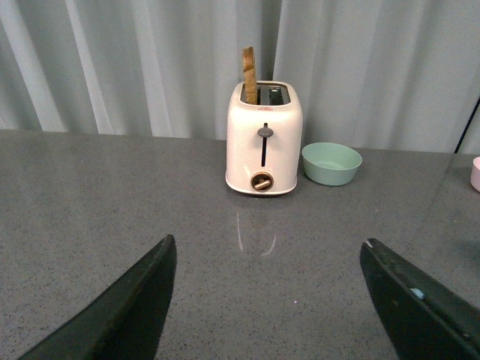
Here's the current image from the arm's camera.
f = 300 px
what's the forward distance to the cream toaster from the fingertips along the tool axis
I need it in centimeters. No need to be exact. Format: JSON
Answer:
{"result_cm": 36}
